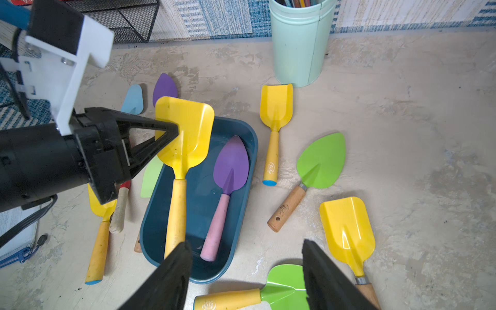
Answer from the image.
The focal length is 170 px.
To shift a digital zoom from framing the yellow shovel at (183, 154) to framing the wooden handle at (283, 212), which horizontal direction must the view pan in the image, left or right?
=> right
If someone pokes the left side of the yellow shovel from the camera's perspective, does it slide closer or farther with respect to the wooden handle at (283, 212)?
=> closer
